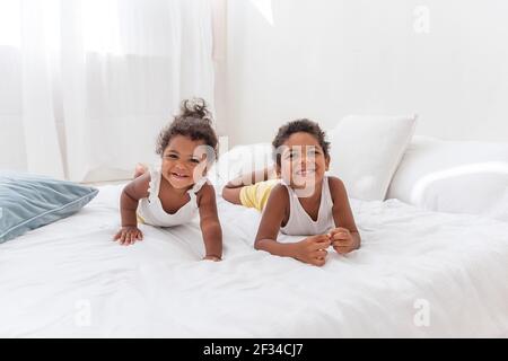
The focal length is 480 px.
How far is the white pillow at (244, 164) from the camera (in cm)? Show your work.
Edges: (208, 177), (271, 146)
True span ≈ 28.9 cm
Span in pixels = √((271 − 208)² + (177 − 146)²) = 70 px
Distance = focal length × true span / span in pixels = 480 × 28.9 / 70 = 198.2 cm
